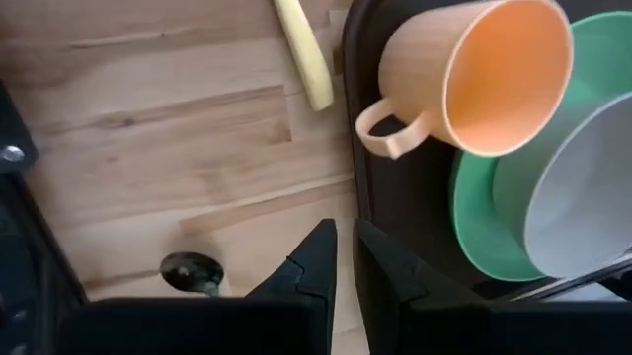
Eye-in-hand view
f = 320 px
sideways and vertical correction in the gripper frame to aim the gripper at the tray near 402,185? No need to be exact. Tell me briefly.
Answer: Go 0.07m to the right and 0.05m down.
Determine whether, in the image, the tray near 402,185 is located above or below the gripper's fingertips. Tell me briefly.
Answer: The tray near 402,185 appears above the gripper's fingertips in the image.
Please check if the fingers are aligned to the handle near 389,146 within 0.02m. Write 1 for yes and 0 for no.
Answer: 0
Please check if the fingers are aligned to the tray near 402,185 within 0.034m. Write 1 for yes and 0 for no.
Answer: 0
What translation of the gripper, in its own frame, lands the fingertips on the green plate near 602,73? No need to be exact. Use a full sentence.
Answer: It's 0.26m to the right, 0.05m up and 0.22m forward in the gripper's frame.
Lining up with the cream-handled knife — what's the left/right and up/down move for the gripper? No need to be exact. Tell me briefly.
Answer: Jog 0.02m to the left and 0.07m up.
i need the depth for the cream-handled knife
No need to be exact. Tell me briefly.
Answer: 0.21m or so.
